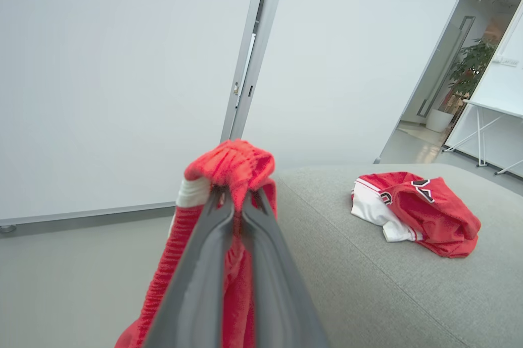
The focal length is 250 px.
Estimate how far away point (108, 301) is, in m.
0.569
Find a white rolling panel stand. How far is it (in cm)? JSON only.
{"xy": [479, 106], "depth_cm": 315.2}
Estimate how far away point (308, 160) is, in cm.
107.2
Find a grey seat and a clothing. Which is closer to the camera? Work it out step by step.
Grey seat: pixel (408, 301), depth ~ 36.0 cm
Clothing: pixel (423, 216), depth ~ 41.2 cm
Depths: 36.0 < 41.2
Closer to the camera: grey seat
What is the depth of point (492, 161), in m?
3.134
